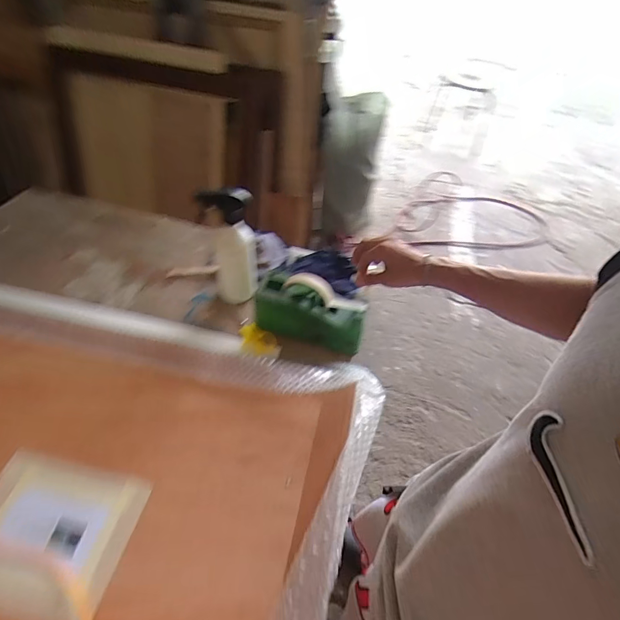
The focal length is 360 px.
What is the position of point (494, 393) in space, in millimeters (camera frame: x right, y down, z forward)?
(786, 357, 1550)

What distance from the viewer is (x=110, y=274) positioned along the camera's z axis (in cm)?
78.0

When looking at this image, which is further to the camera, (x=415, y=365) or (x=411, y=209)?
(x=411, y=209)

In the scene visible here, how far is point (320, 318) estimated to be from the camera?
2.131 ft

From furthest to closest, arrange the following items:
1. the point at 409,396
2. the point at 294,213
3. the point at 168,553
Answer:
the point at 294,213, the point at 409,396, the point at 168,553

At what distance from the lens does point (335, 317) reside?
0.65 m

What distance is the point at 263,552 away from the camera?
441 mm

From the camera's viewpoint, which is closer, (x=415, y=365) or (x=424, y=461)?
(x=424, y=461)

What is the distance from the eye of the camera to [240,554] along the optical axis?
439 mm

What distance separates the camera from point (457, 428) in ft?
4.77

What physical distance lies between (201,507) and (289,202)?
1619 millimetres

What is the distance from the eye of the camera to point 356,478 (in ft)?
1.66

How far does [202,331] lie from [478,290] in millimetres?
473

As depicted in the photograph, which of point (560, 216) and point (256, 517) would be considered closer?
point (256, 517)

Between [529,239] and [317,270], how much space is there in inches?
80.73

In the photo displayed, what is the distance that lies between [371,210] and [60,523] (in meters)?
2.06

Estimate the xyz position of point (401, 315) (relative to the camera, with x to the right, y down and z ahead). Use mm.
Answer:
(450, 26, 1781)

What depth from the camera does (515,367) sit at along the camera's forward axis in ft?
5.34

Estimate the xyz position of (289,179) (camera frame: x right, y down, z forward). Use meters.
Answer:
(-0.098, -0.631, 1.763)

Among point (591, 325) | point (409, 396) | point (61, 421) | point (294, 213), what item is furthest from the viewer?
point (294, 213)

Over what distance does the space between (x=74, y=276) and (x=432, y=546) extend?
81.0 centimetres

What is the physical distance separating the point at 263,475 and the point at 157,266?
51.6 cm

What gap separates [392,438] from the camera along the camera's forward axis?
1.41 metres
